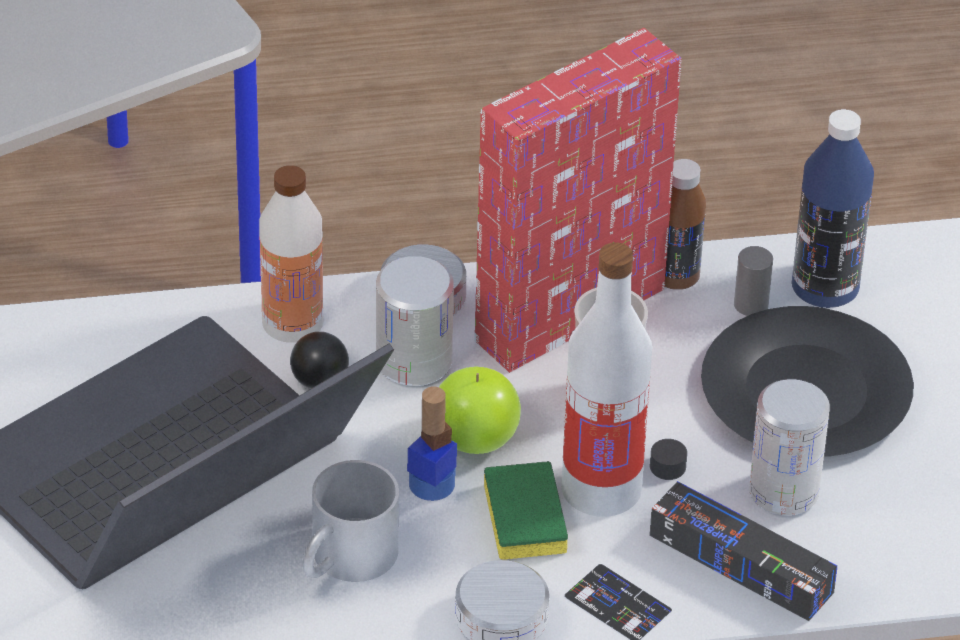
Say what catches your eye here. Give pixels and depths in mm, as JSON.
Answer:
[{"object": "cube", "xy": [431, 461], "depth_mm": 3487}]

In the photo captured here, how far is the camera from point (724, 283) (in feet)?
12.30

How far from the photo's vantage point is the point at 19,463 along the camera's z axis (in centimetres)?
353.6

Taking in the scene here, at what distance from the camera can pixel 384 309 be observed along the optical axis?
3.58 metres

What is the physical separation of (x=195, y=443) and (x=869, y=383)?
0.65 meters

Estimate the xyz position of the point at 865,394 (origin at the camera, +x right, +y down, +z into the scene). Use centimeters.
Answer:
(37.1, 7.2, 363.5)

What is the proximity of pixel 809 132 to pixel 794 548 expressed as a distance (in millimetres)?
1838

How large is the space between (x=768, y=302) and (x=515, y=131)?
399 millimetres

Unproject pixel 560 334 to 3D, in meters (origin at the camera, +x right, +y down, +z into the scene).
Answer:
(0.078, 0.014, 3.668)

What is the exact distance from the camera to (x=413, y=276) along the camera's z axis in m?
3.59

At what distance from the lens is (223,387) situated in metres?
3.61

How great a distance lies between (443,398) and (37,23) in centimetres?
135.3

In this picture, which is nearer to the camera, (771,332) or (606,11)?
(771,332)

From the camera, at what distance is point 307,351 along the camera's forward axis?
3.59 m

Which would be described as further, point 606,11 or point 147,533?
point 606,11

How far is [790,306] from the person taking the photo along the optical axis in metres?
3.71

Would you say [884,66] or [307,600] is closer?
[307,600]

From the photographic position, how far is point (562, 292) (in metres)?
3.63
